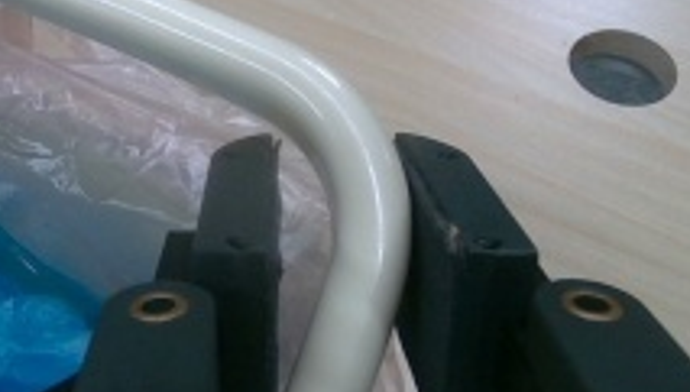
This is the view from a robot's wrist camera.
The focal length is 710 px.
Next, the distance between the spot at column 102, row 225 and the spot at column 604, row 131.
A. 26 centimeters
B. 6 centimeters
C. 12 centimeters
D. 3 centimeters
A.

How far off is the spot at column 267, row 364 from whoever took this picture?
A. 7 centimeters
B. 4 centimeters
A.

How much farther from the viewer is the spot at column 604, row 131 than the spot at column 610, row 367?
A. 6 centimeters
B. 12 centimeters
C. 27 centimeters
C.

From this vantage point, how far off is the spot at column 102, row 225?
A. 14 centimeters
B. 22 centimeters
A.

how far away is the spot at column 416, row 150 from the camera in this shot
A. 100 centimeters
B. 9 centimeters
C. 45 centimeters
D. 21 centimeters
B.

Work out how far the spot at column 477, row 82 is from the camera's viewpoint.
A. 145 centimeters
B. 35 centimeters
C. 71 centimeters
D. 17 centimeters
B.

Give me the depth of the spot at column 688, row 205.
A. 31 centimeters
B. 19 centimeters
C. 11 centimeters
A.

